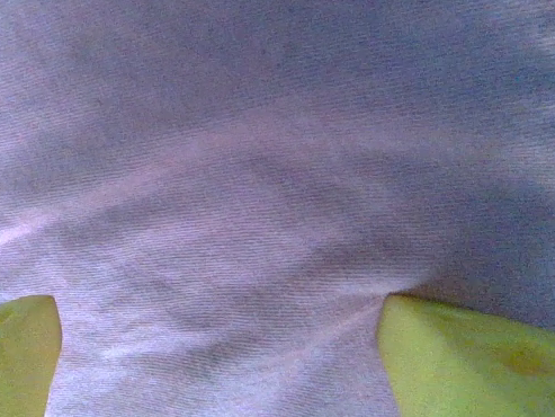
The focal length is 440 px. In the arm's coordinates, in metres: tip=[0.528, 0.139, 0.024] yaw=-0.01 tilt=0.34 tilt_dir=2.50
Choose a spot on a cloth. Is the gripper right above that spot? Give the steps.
Cloth: pixel (218, 114)
Going straight down, the gripper lands at: (230, 295)
Offset right in the image ≈ -0.002 m
Offset up in the image ≈ 0.042 m
Image right, in the arm's axes = (cos(yaw), sin(yaw)) = (cos(-0.01), sin(-0.01)) = (1.000, -0.010)
Image up, in the arm's axes = (-sin(yaw), cos(yaw)) = (0.010, 1.000)
Move = offset right × image right + offset up × image up = -0.002 × (1.000, -0.010) + 0.042 × (0.010, 1.000) = (-0.002, 0.042) m
New position = tip + move = (0.528, 0.139) + (-0.002, 0.042) = (0.526, 0.181) m
Distance to move = √((-0.002)² + 0.042²) = 0.042 m
Lined up (within 0.02 m)? 0.042 ≥ 0.02, so no
